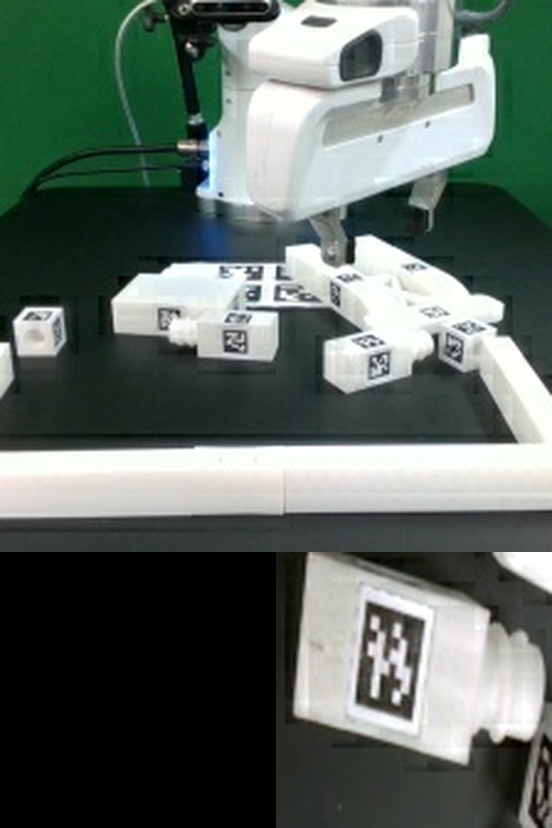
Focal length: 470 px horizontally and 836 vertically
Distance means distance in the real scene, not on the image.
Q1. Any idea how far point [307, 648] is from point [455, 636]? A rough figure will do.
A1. 2 in.

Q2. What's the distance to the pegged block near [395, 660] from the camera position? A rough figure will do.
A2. 6 in.

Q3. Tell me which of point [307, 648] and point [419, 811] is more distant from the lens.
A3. Point [419, 811].

